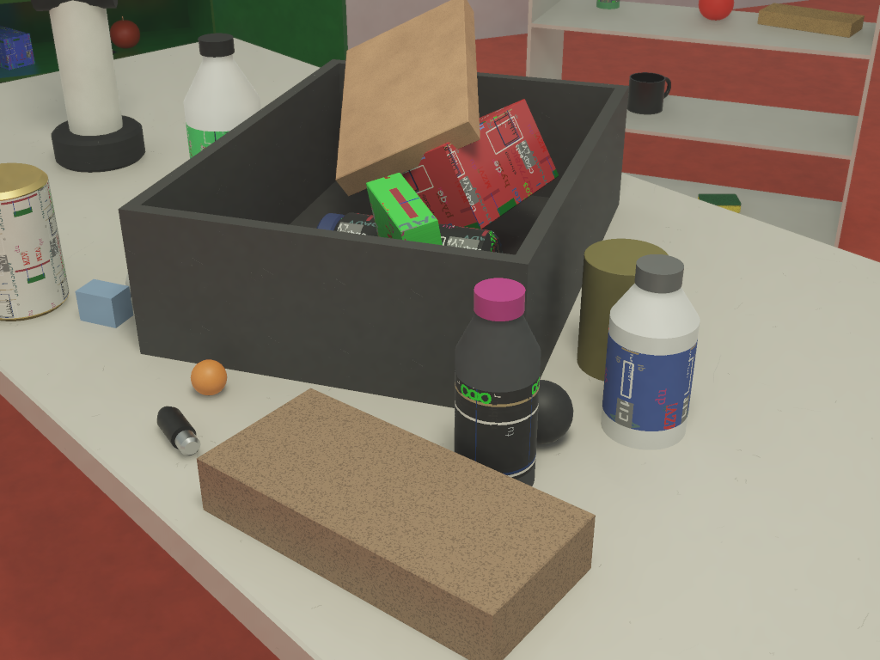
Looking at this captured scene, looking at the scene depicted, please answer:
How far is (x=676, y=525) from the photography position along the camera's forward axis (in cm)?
67.6

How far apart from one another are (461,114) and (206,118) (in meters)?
0.234

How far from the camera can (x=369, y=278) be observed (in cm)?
75.8

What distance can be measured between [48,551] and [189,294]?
0.934m

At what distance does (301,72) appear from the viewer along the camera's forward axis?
1.501 metres

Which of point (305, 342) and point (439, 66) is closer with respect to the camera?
point (305, 342)

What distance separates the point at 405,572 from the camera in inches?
23.01

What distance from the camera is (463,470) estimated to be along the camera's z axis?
657 mm

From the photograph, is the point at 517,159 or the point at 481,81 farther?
the point at 481,81

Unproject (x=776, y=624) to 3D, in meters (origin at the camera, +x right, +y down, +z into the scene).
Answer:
(0.182, 0.159, 0.603)

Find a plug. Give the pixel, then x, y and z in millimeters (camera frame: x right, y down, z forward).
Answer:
(178,430), at (-173, 67, 737)

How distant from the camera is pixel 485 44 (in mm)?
3949

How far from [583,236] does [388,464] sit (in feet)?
1.109

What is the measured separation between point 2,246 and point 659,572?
0.554 m

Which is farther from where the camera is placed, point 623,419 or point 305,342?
point 305,342

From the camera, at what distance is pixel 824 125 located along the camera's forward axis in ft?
8.257

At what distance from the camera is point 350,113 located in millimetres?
973

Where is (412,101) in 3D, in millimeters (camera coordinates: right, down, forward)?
(-23, -191, 935)
